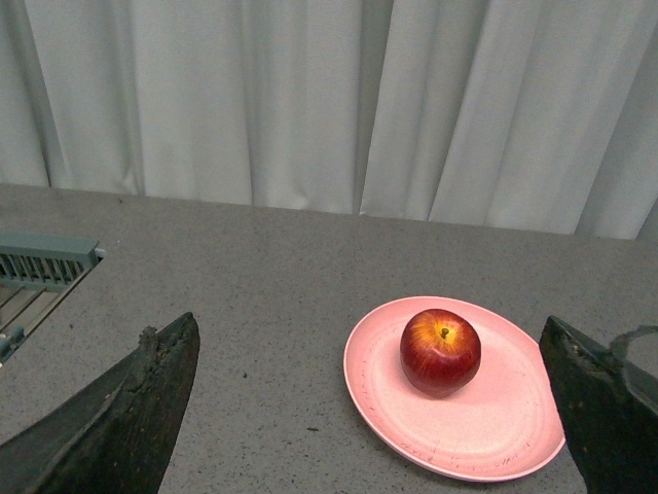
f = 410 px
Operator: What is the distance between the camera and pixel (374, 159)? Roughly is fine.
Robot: Around 68 centimeters.
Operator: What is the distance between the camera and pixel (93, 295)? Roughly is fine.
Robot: Around 53 centimeters.
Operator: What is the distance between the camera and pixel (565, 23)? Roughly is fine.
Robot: Around 57 centimeters.
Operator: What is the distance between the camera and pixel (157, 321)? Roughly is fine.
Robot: Around 50 centimeters.
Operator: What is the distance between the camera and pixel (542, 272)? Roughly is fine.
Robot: Around 64 centimeters.
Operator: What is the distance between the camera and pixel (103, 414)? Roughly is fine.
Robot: Around 7 centimeters.
